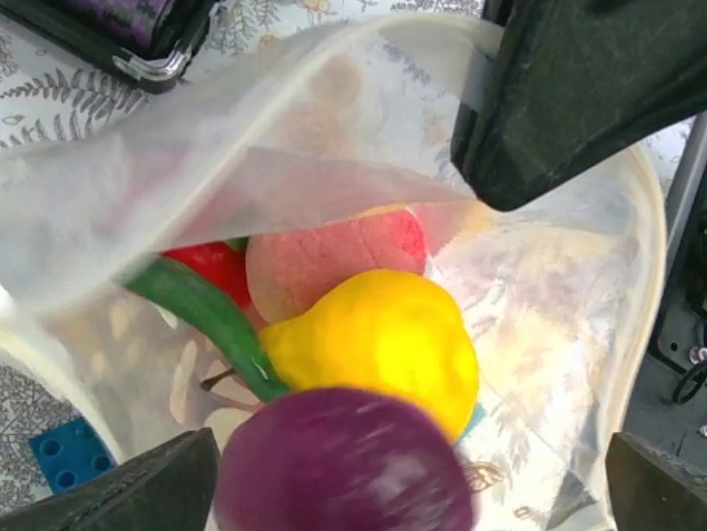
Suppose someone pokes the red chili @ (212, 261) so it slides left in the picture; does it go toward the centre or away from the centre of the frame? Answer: away from the centre
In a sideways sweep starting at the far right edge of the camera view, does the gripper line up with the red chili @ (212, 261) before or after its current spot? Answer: after
